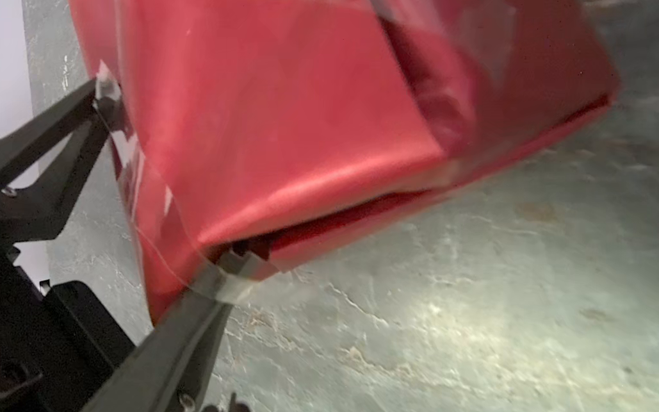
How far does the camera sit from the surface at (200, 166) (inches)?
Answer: 3.7 inches
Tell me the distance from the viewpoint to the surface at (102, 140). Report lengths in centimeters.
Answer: 14.3 centimeters
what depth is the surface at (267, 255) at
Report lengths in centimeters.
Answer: 10.3 centimeters
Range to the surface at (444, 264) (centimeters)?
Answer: 16.2 centimeters
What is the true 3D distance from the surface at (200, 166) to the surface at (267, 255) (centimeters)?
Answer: 2.6 centimeters
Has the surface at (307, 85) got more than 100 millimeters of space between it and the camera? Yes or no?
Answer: no
